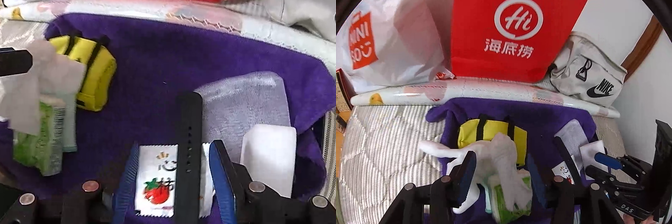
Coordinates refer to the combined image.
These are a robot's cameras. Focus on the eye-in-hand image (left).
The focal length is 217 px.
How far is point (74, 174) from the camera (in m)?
0.18
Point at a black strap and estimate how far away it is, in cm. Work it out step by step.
Pixel: (187, 160)
Endpoints: (176, 165), (200, 167)
Size in pixels = sqrt((200 - 176)**2 + (167 - 165)**2) = 24 px
Physical size ~ 2.0 cm
Depth = focal length * physical size / size in pixels = 217 * 2.0 / 24 = 18.1 cm
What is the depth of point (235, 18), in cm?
21.7
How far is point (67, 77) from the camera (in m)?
0.19
